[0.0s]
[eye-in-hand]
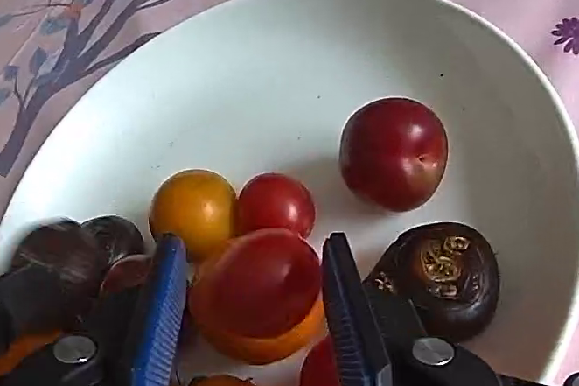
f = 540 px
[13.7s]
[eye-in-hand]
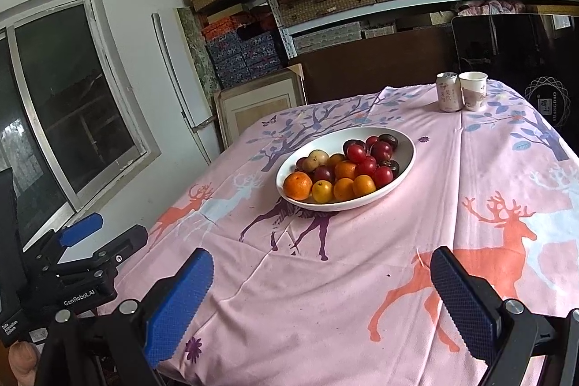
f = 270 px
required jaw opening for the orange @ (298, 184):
4.4 centimetres
